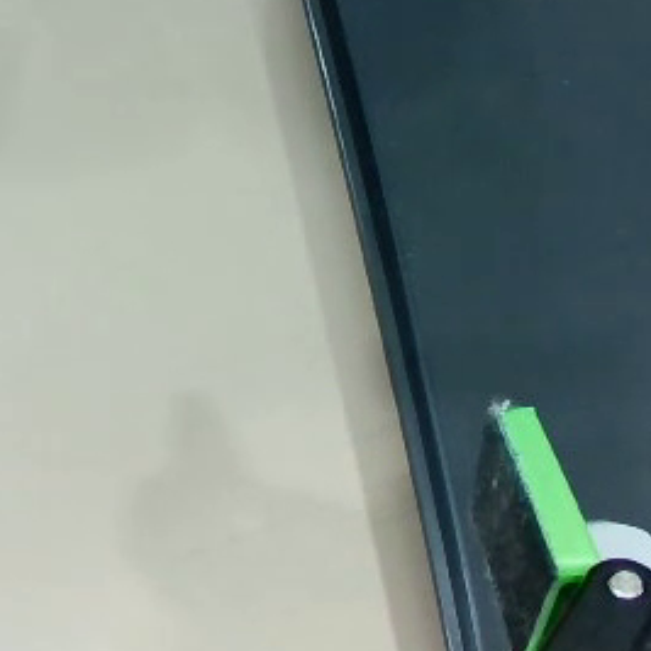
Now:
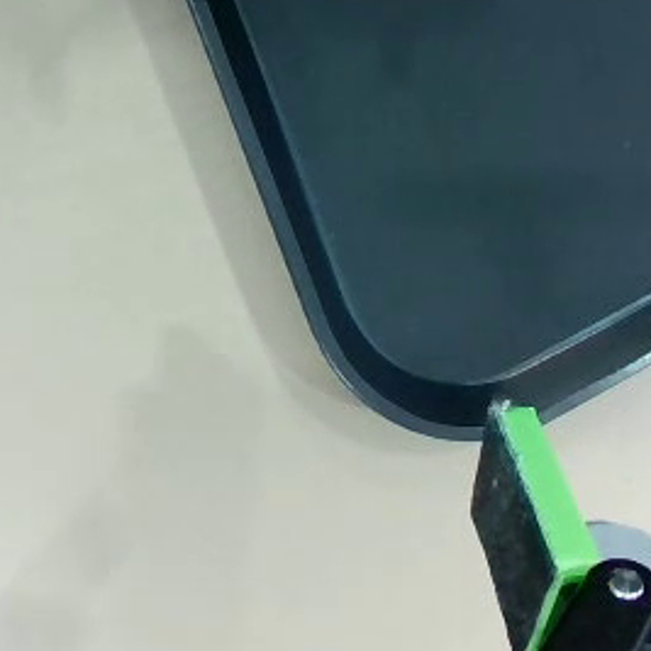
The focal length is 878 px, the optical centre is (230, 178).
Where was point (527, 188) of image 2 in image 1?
hidden
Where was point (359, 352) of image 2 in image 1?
out of view
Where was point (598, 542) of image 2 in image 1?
on the gripper
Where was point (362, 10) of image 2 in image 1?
hidden
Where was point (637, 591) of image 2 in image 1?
on the gripper
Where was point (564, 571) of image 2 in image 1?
on the gripper
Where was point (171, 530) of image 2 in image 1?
out of view
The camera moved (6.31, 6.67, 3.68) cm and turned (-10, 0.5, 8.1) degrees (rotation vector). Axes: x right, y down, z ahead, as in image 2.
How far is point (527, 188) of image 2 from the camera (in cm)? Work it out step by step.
Same point in image 1: hidden, so can't triangulate
Estimated depth ~ 25.3 cm
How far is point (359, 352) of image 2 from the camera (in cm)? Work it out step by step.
Same point in image 1: out of view, so can't triangulate
Estimated depth ~ 24.0 cm
